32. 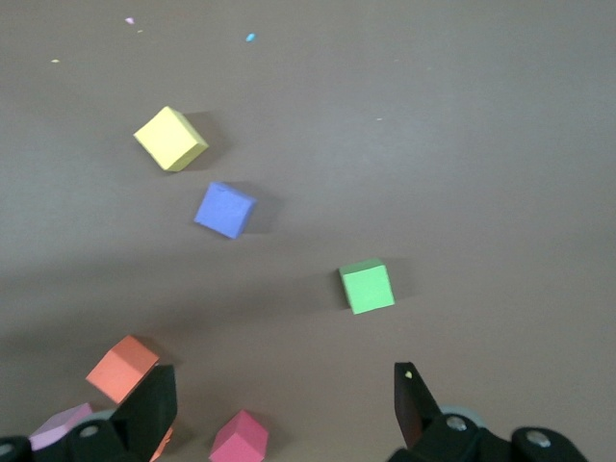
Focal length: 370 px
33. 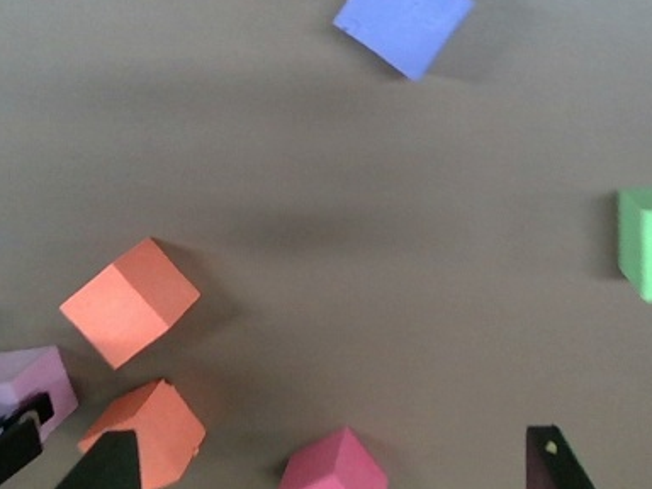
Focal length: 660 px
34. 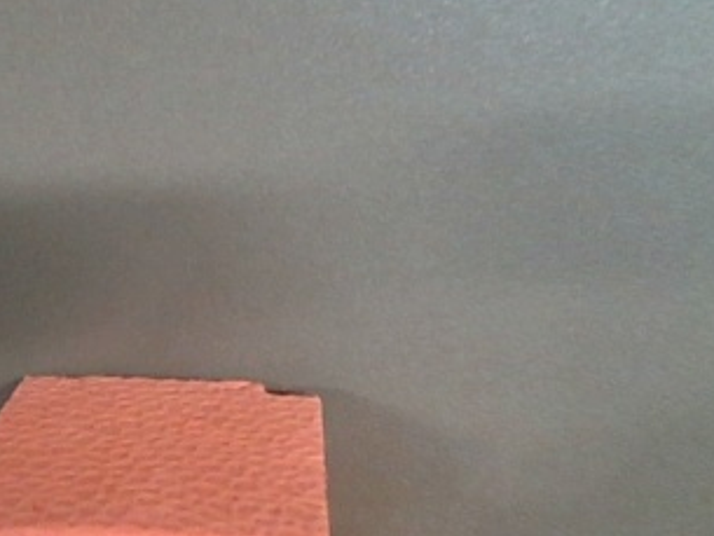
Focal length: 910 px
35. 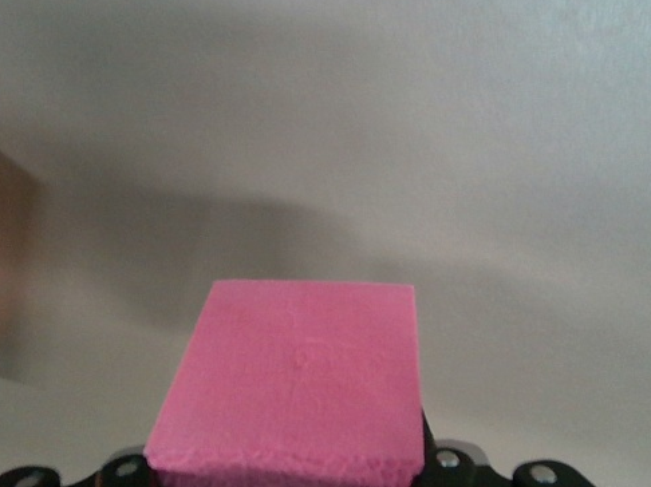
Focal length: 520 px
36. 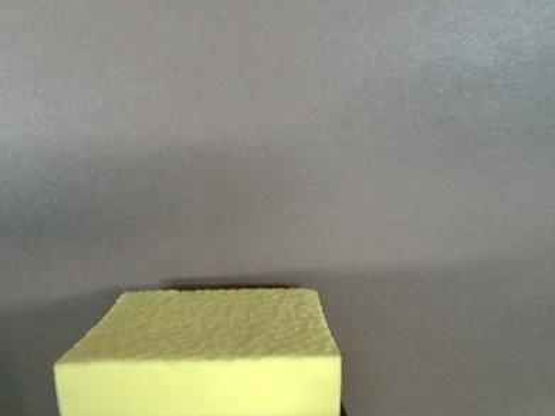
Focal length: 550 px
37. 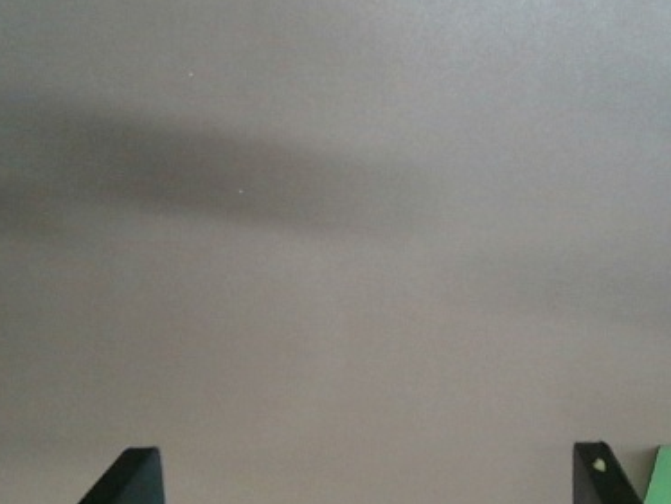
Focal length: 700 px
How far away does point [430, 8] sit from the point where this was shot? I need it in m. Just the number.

0.283

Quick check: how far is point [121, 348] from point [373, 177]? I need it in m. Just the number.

0.144

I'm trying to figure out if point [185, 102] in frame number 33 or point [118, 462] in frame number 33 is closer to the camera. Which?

point [118, 462] in frame number 33

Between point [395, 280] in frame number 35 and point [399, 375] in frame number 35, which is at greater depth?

point [395, 280] in frame number 35

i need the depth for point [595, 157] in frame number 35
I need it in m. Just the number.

0.210

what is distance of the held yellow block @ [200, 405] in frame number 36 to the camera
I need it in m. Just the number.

0.109

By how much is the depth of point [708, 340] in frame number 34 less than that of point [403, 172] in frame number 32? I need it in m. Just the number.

0.374

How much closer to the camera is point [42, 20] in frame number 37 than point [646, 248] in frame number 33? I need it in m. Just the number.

0.107

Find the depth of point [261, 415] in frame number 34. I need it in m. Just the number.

0.163

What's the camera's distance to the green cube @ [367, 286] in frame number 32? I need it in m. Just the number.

0.522

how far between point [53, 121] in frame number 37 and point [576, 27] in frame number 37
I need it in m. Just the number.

0.226

